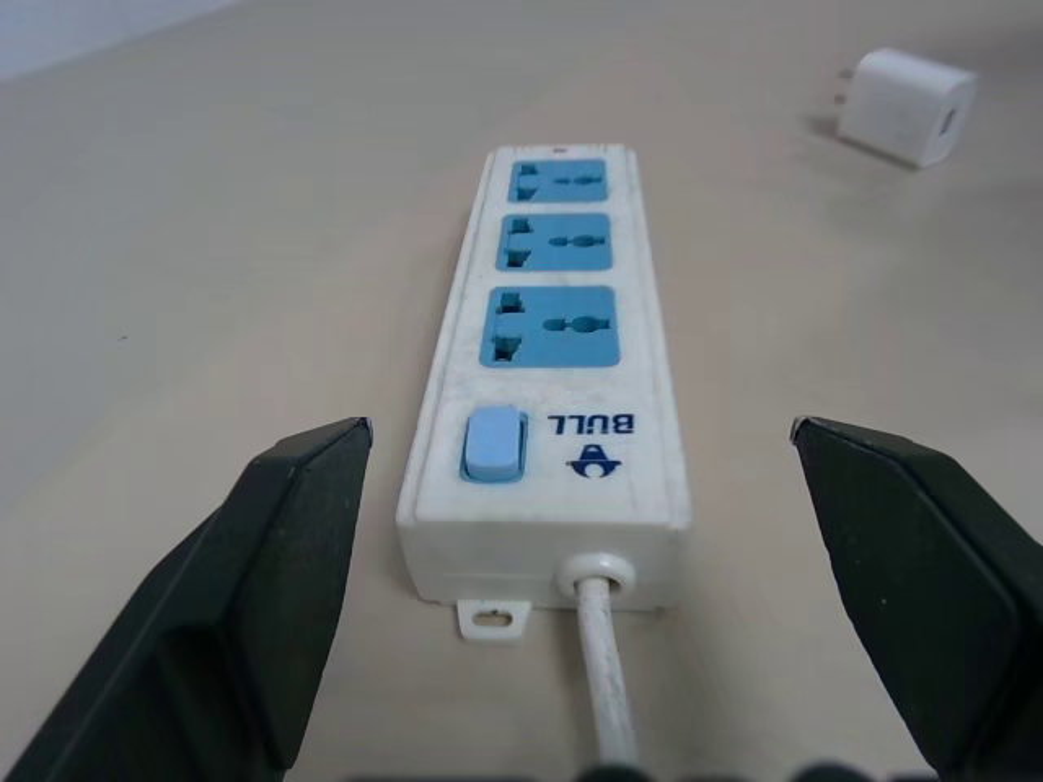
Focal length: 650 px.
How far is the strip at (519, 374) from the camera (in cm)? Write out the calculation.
Actual span ≈ 5.5 cm
Endpoints: (430, 372), (671, 379)
Span in the image = √((671 - 430)² + (379 - 372)²) = 241 px
Distance from the camera = focal length · actual span / span in the image = 650 · 5.5 / 241 = 14.8 cm
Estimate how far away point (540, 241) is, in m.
0.189
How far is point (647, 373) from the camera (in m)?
0.145
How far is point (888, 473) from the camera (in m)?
0.077
